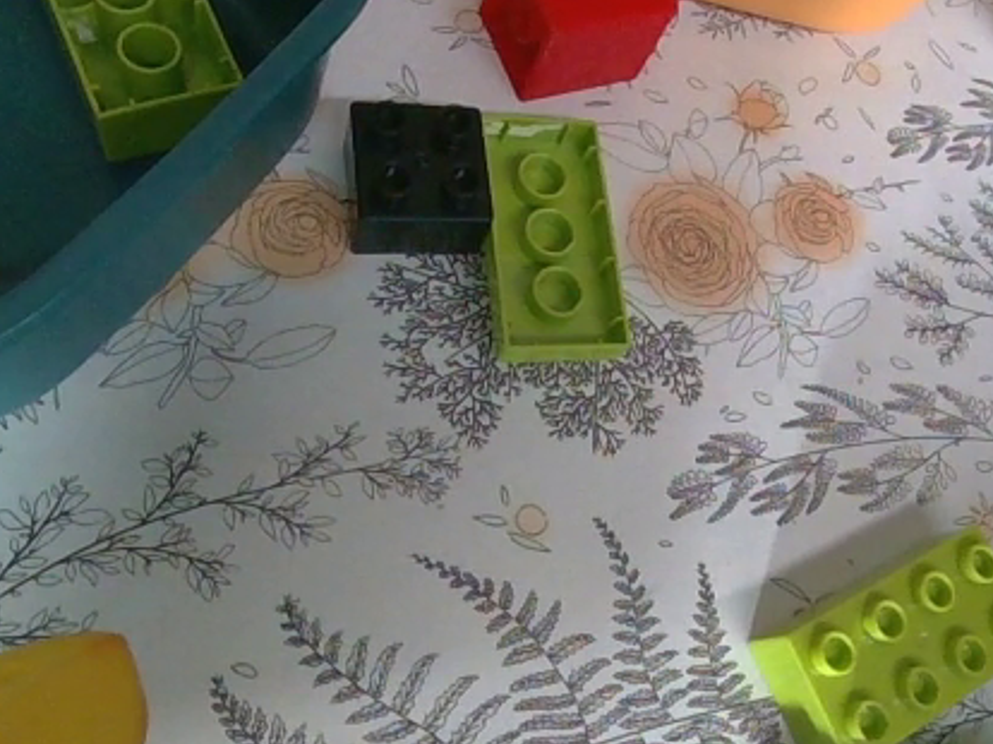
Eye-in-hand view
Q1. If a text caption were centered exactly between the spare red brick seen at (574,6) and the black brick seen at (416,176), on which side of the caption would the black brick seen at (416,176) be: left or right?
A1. left

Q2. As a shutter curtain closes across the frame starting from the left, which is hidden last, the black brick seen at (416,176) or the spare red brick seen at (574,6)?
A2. the spare red brick

